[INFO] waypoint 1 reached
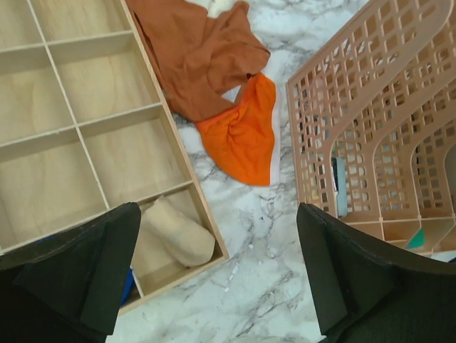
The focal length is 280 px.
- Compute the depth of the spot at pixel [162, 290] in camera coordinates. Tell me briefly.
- 33.0 cm from the camera.
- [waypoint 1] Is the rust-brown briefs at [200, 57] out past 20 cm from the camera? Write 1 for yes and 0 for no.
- 1
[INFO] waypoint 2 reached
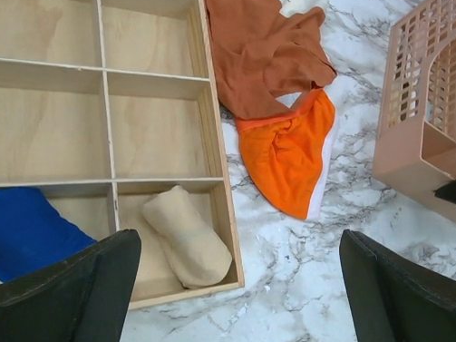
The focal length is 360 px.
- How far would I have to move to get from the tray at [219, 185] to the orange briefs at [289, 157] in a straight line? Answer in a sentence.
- It comes to 12.0 cm.
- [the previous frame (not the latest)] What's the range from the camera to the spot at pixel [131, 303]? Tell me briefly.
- 31.4 cm.
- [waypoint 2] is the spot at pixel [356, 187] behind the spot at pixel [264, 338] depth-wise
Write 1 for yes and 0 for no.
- 1
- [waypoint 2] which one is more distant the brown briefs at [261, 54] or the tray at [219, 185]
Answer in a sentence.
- The brown briefs lie farther out.
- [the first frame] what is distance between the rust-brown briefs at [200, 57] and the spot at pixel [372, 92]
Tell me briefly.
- Best guess: 24.6 cm.
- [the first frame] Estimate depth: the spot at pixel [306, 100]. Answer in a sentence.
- The spot at pixel [306, 100] sits about 45.6 cm away.
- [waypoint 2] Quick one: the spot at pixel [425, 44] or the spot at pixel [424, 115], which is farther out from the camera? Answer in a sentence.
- I think the spot at pixel [425, 44].
